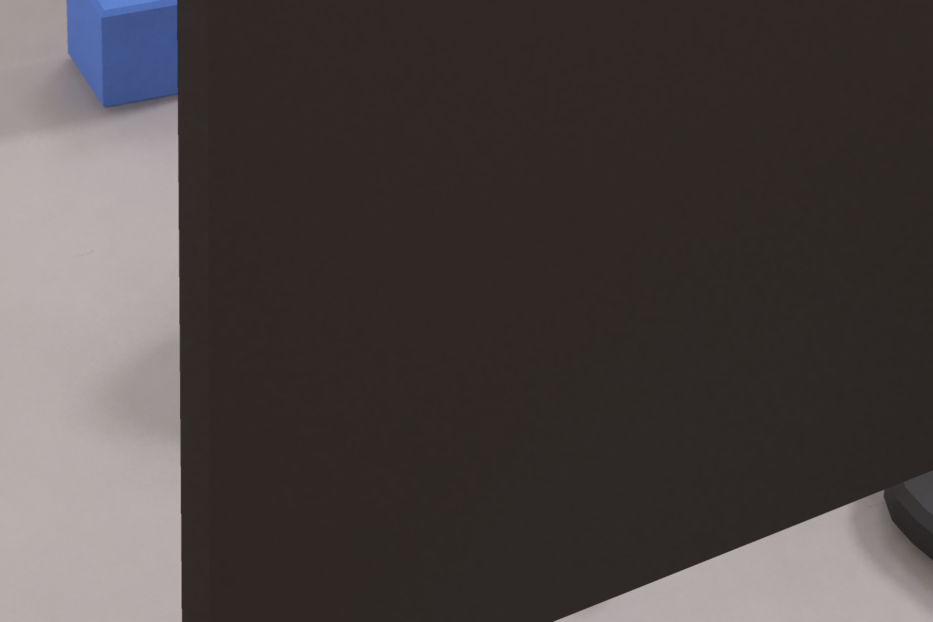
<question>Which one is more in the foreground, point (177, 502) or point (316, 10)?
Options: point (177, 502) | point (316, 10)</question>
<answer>point (316, 10)</answer>
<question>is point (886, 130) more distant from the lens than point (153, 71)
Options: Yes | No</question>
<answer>No</answer>
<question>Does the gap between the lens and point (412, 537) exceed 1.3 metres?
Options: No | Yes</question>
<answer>No</answer>
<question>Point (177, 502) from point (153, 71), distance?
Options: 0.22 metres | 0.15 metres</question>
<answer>0.15 metres</answer>
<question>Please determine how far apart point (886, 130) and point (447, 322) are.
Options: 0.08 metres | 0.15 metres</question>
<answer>0.08 metres</answer>
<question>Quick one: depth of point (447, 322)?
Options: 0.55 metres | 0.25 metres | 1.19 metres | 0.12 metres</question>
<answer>0.55 metres</answer>
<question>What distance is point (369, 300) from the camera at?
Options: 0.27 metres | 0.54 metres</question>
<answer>0.54 metres</answer>
